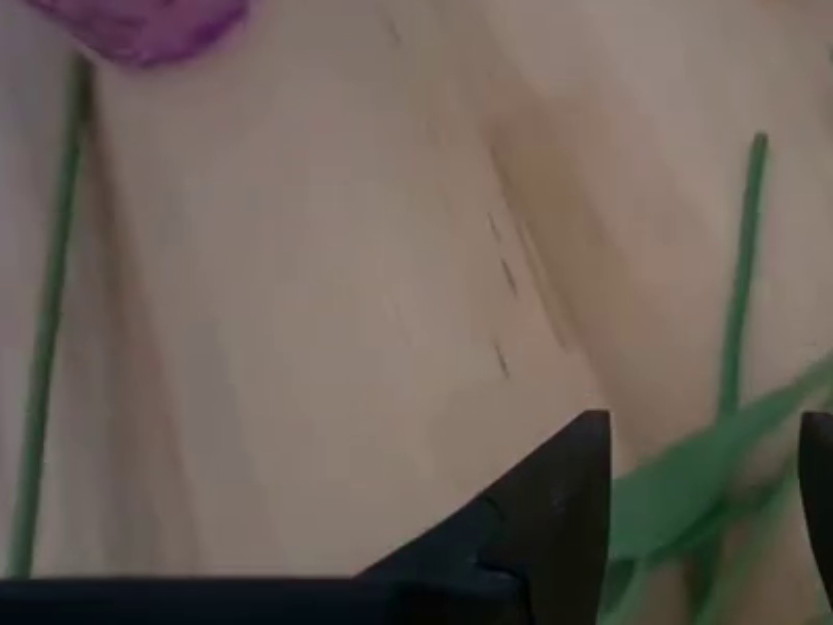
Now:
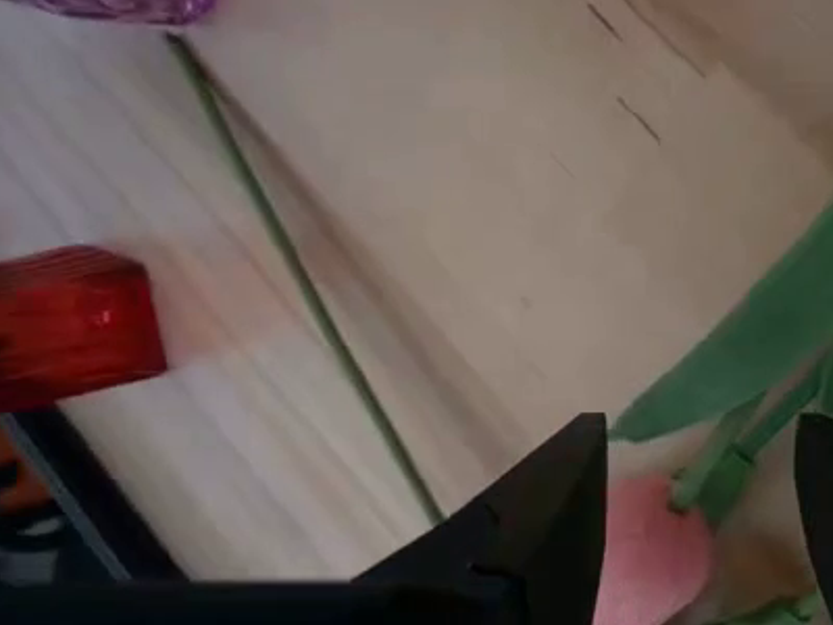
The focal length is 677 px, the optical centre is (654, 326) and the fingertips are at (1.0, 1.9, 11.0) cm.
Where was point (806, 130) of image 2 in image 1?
[621, 421]
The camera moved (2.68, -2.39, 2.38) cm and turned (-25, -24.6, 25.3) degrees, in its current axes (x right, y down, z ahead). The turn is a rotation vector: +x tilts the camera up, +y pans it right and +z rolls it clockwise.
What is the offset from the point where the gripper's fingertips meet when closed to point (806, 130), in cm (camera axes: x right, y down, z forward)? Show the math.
Match in image 1: (621, 421)
Lens distortion: small
Corrected for the turn = (621, 421) rotated by (25, 24.6, -25.3) degrees = (903, 54)
Shift in x = 903 - 806 = 97 px
Pixels from centre = 903 - 654 = 249 px
Depth = (focal length * move right - pixels from centre * move ahead) / shift = (677 * 2.68 - 249 * 2.38) / 97 = (1814.36 - 592.62) / 97 = 1221.74 / 97 = 12.6 cm
Right of the camera = (x - centre x) * depth / focal length = (806 - 654) * 12.6 / 677 = 2.8 cm
Down from the camera = (y - centre y) * depth / focal length = (130 - 326) * 12.6 / 677 = -3.6 cm
Offset = (right, down, depth) - fingertips = (2.8, -3.6, 12.6) - (1.0, 1.9, 11.0) = (1.8, -5.5, 1.6) cm
Would the fingertips close on that exact spot? no
